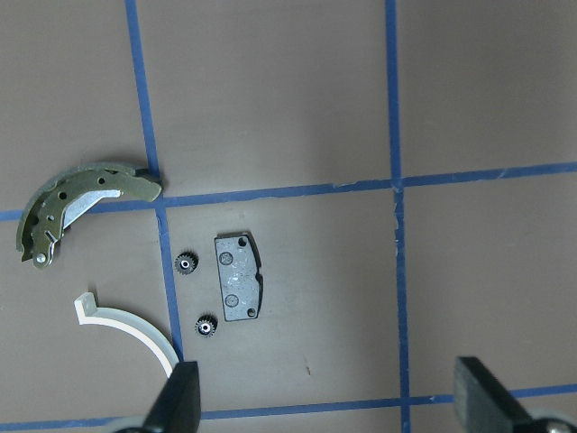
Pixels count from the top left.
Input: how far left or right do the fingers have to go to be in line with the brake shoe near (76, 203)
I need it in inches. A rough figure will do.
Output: 9 in left
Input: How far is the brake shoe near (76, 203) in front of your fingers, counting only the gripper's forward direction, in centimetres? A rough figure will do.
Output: about 25 cm
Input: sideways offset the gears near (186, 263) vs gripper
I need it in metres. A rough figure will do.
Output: 0.12 m left
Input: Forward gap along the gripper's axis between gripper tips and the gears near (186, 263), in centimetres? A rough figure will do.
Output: about 26 cm
